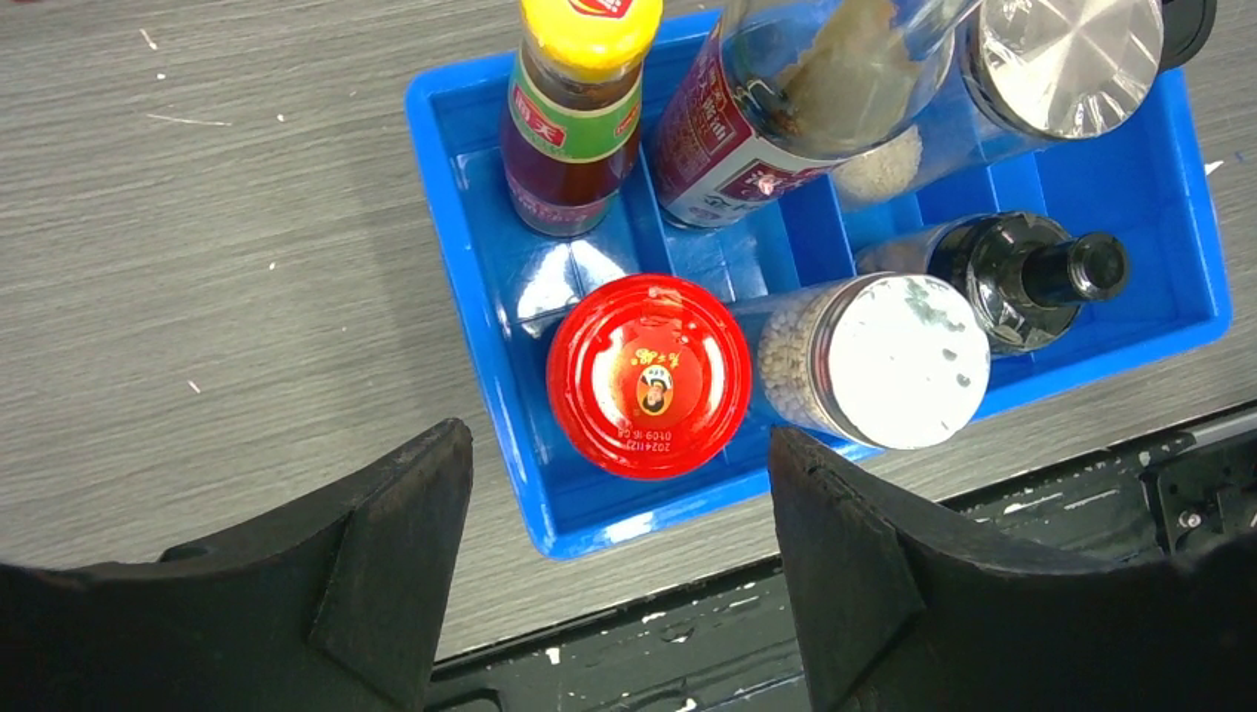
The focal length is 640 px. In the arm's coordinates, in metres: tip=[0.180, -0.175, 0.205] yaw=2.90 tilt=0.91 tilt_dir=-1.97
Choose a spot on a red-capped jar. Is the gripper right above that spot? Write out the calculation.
Red-capped jar: pixel (648, 367)
Going straight down, the gripper lands at: (589, 420)
Gap right in the picture ≈ 0.018 m
Gap up in the picture ≈ 0.017 m
Picture right, in the arm's axes = (cos(yaw), sin(yaw)) = (cos(2.90), sin(2.90)) = (-0.971, 0.239)
Picture up, in the arm's axes = (-sin(yaw), cos(yaw)) = (-0.239, -0.971)
Move = gap right · picture right + gap up · picture up = 0.018 · (-0.971, 0.239) + 0.017 · (-0.239, -0.971) = (-0.022, -0.012) m
Goal = tip + move = (0.180, -0.175) + (-0.022, -0.012) = (0.158, -0.187) m
Length of the move = √((-0.022)² + (-0.012)²) = 0.025 m
Lined up (within 0.02 m)? 0.025 ≥ 0.02, so no
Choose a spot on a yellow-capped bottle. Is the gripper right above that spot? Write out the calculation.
Yellow-capped bottle: pixel (574, 100)
Going straight down, the gripper lands at: (589, 420)
Gap right in the picture ≈ -0.008 m
Gap up in the picture ≈ 0.087 m
Picture right, in the arm's axes = (cos(yaw), sin(yaw)) = (cos(2.90), sin(2.90)) = (-0.971, 0.239)
Picture up, in the arm's axes = (-sin(yaw), cos(yaw)) = (-0.239, -0.971)
Move = gap right · picture right + gap up · picture up = -0.008 · (-0.971, 0.239) + 0.087 · (-0.239, -0.971) = (-0.013, -0.086) m
Goal = tip + move = (0.180, -0.175) + (-0.013, -0.086) = (0.167, -0.261) m
Length of the move = √((-0.013)² + (-0.086)²) = 0.087 m
Lined up (within 0.02 m)? 0.087 ≥ 0.02, so no
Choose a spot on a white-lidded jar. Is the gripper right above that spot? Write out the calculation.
White-lidded jar: pixel (870, 352)
Going straight down, the gripper lands at: (589, 420)
Gap right in the picture ≈ 0.086 m
Gap up in the picture ≈ 0.021 m
Picture right, in the arm's axes = (cos(yaw), sin(yaw)) = (cos(2.90), sin(2.90)) = (-0.971, 0.239)
Picture up, in the arm's axes = (-sin(yaw), cos(yaw)) = (-0.239, -0.971)
Move = gap right · picture right + gap up · picture up = 0.086 · (-0.971, 0.239) + 0.021 · (-0.239, -0.971) = (-0.089, 0.000) m
Goal = tip + move = (0.180, -0.175) + (-0.089, 0.000) = (0.091, -0.175) m
Length of the move = √((-0.089)² + 0.000²) = 0.089 m
Lined up (within 0.02 m)? 0.089 ≥ 0.02, so no
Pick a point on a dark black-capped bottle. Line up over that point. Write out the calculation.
Dark black-capped bottle: pixel (1027, 273)
Going straight down, the gripper lands at: (589, 420)
Gap right in the picture ≈ 0.168 m
Gap up in the picture ≈ 0.052 m
Picture right, in the arm's axes = (cos(yaw), sin(yaw)) = (cos(2.90), sin(2.90)) = (-0.971, 0.239)
Picture up, in the arm's axes = (-sin(yaw), cos(yaw)) = (-0.239, -0.971)
Move = gap right · picture right + gap up · picture up = 0.168 · (-0.971, 0.239) + 0.052 · (-0.239, -0.971) = (-0.176, -0.010) m
Goal = tip + move = (0.180, -0.175) + (-0.176, -0.010) = (0.004, -0.185) m
Length of the move = √((-0.176)² + (-0.010)²) = 0.176 m
Lined up before the move (within 0.02 m)? 0.176 ≥ 0.02, so no
